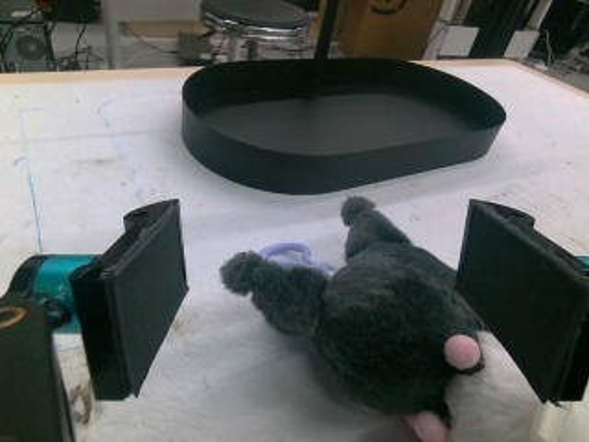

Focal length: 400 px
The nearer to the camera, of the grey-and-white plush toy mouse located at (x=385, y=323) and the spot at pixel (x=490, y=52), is the grey-and-white plush toy mouse located at (x=385, y=323).
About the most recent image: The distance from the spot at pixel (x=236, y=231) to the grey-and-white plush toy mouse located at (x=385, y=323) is 11.5 cm.
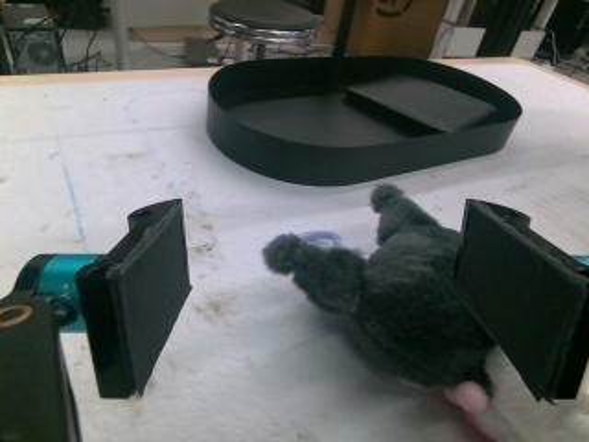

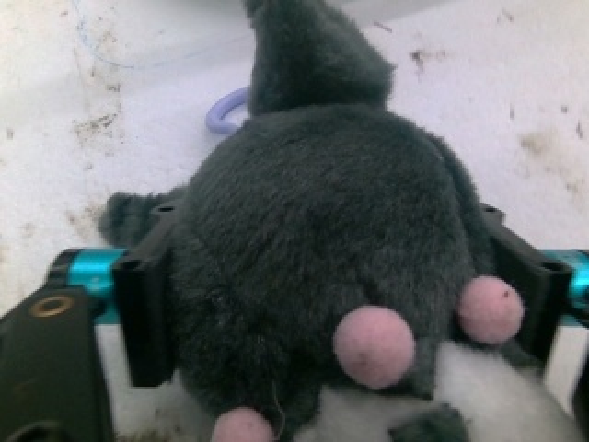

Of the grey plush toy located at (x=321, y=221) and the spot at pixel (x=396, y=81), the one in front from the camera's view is the grey plush toy located at (x=321, y=221).
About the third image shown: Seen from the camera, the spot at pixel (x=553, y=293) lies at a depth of 7.0 cm.
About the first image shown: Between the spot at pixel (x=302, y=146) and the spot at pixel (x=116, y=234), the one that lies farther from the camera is the spot at pixel (x=302, y=146).
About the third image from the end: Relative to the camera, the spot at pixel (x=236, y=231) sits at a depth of 22.5 cm.
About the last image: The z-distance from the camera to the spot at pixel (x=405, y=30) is 15.4 cm.
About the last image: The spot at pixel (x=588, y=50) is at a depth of 14.3 cm.
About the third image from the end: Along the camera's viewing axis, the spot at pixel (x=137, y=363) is 7.6 cm out.
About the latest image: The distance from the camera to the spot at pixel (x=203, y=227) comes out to 7.0 cm.
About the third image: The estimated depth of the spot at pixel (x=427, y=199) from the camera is 6.6 cm.
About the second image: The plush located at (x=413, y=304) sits 14.0 cm from the camera.
